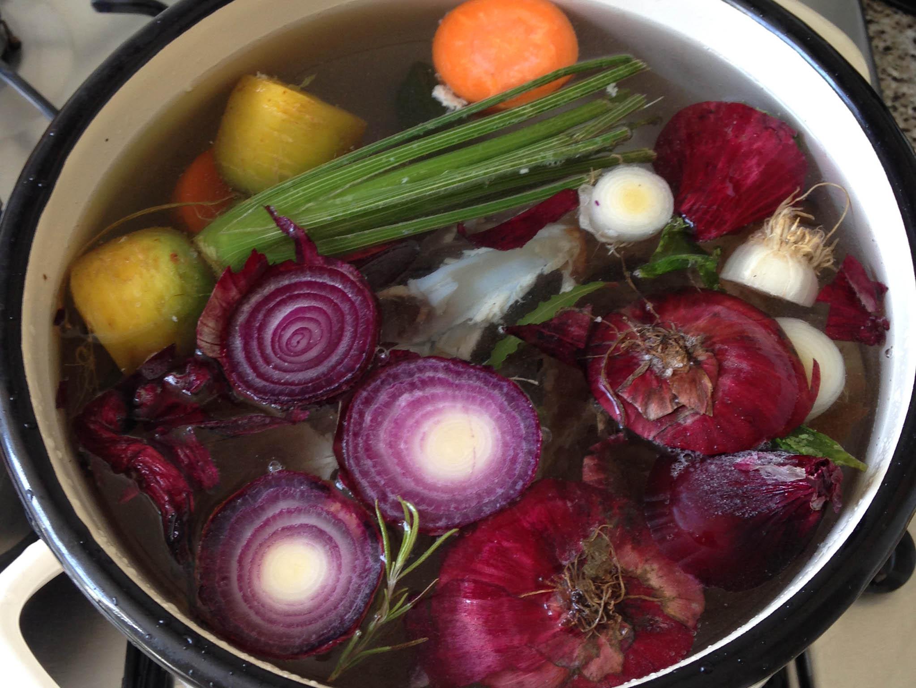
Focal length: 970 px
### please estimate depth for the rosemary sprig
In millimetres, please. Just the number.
276

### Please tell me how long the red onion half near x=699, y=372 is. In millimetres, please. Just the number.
67

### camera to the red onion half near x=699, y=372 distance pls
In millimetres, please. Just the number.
274

